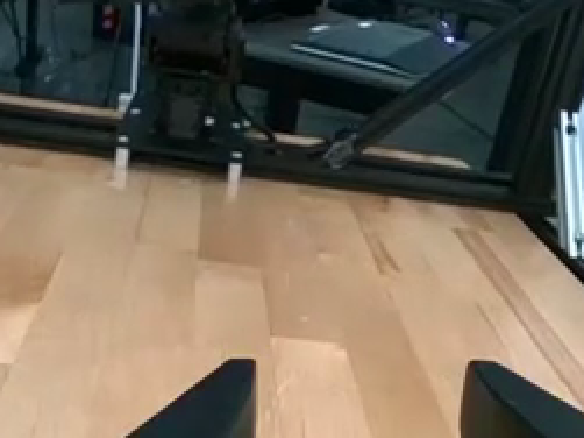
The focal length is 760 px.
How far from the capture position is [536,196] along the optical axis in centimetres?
77.7

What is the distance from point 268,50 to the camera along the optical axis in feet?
3.474

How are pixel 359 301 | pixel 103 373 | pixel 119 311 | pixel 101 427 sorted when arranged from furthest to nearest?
pixel 359 301, pixel 119 311, pixel 103 373, pixel 101 427

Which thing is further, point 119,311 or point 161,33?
point 161,33

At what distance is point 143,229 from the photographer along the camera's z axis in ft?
1.920

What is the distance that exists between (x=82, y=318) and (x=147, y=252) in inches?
4.21

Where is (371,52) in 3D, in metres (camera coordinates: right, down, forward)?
(0.116, -0.241, 1.120)

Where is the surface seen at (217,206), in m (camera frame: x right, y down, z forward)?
(-0.065, -0.010, 0.657)

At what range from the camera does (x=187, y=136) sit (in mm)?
733

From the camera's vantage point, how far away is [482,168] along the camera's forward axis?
0.842m

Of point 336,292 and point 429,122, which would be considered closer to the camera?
point 336,292

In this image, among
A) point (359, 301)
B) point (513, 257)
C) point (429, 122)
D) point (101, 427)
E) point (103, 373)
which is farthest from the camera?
point (429, 122)

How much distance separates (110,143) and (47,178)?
95mm

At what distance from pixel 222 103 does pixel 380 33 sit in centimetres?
60.1

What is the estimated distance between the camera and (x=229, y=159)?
731 mm

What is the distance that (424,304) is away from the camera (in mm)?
545

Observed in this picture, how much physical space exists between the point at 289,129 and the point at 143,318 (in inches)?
24.82

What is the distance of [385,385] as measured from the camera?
1.423 ft

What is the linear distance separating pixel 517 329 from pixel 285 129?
58.6cm

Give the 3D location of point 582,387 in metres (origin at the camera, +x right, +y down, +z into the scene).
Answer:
(0.185, 0.108, 0.471)

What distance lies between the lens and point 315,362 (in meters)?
0.446

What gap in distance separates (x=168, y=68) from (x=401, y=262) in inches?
11.18

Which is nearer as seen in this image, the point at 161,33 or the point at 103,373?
the point at 103,373
